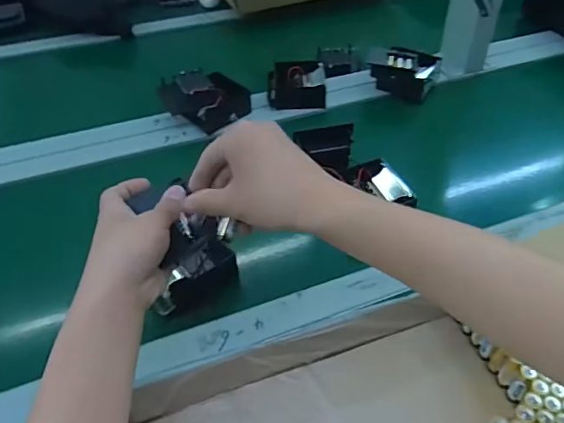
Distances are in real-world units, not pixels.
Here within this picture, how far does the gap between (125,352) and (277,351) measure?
0.126 metres

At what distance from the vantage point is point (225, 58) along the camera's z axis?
3.650ft

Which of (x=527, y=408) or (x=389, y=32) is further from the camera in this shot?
(x=389, y=32)

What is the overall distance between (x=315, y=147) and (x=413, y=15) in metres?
0.720

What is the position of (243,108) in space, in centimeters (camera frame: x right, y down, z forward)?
(-5.9, -16.0, 75.0)

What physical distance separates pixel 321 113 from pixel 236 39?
45.3 cm

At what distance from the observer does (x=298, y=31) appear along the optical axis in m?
1.144

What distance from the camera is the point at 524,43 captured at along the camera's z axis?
0.878 meters

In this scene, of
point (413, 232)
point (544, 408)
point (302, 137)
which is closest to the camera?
point (413, 232)

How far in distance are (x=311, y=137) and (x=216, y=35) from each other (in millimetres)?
573

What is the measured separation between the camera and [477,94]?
0.886 meters

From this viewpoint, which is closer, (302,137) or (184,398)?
(184,398)

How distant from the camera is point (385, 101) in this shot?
2.682ft

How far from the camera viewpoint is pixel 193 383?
0.423 m

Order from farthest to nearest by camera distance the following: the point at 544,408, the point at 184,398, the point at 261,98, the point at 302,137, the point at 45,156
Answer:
the point at 261,98, the point at 45,156, the point at 302,137, the point at 184,398, the point at 544,408

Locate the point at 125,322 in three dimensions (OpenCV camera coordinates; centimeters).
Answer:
(-12.0, 8.5, 38.4)

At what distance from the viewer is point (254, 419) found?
0.434m

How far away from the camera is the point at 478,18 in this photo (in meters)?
0.771

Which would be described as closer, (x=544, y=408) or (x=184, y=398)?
(x=544, y=408)

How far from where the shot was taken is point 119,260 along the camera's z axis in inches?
15.37

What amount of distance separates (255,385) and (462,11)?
689 mm

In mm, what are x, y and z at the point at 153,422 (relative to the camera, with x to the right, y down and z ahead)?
(-110, 181, 434)

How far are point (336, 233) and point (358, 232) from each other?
0.016m
